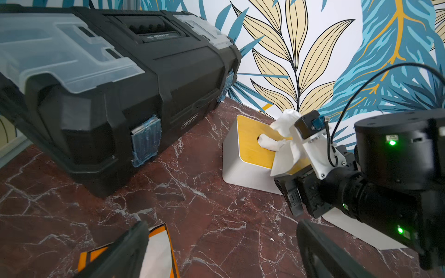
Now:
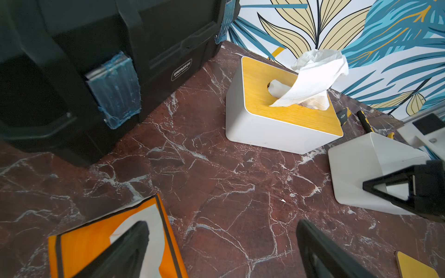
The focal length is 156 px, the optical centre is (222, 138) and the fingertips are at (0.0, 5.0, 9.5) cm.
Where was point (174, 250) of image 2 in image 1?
[176, 274]
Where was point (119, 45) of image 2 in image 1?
[153, 110]
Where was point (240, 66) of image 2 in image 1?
[235, 120]
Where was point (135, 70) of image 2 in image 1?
[161, 126]
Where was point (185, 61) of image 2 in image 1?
[193, 115]
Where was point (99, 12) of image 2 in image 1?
[148, 94]
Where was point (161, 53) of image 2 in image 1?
[178, 112]
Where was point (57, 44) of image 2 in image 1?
[123, 115]
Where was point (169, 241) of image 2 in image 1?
[173, 265]
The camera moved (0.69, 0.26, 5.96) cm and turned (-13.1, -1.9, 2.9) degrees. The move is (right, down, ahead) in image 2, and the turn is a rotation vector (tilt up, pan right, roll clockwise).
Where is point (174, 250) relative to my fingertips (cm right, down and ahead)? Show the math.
In image 1: (176, 274)
Lens distortion: small
Without the rotation = (176, 274) rotated by (13.1, 1.9, -2.9) degrees = (193, 222)
Parallax in y = 222 − 250 = -28 px
Pixels from centre = 222 − 138 = 84 px
Depth = (focal length × move down − pixels from centre × move ahead) / parallax = (156 × 0.26 − 84 × 5.96) / (-28) = (40.56 − 500.64) / (-28) = -460.08 / (-28) = 16.4 cm
Right of the camera ≈ -5.1 cm
Down from the camera ≈ 11.1 cm
From the fingertips = (right, down, depth) − fingertips = (-5.1, 11.1, 16.4) − (0.0, 5.0, 9.5) = (-5.1, 6.1, 6.9) cm
Between the fingers? no
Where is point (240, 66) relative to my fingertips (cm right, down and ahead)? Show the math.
In image 1: (235, 120)
Lens distortion: small, but non-square pixels can throw off triangulation
Depth ≈ 28.9 cm
Right of the camera ≈ 3.4 cm
Down from the camera ≈ -12.5 cm
From the fingertips = (right, down, depth) − fingertips = (3.4, -12.5, 28.9) − (0.0, 5.0, 9.5) = (3.4, -17.5, 19.4) cm
Between the fingers? no
